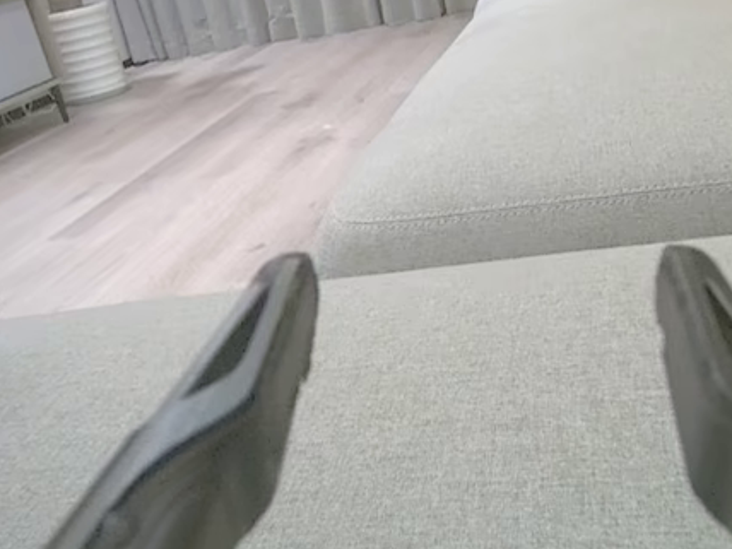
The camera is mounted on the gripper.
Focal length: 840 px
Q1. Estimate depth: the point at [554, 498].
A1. 28.0cm

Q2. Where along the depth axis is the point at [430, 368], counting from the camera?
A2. 37.2cm

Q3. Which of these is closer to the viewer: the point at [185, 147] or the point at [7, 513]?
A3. The point at [7, 513]

